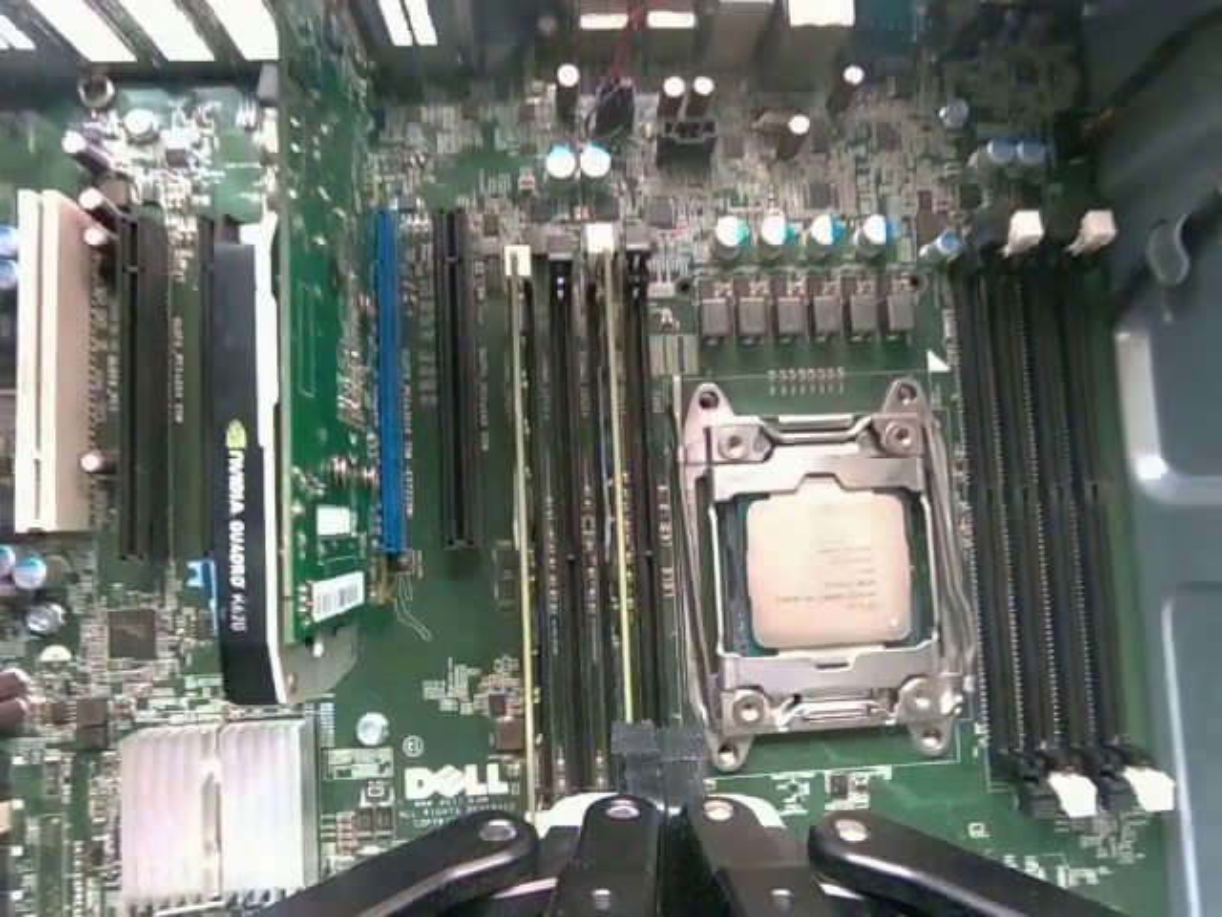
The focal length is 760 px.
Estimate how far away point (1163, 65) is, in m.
0.194
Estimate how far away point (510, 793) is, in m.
0.197
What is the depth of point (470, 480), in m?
0.199
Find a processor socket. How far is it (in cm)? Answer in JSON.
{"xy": [825, 570], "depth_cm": 19.9}
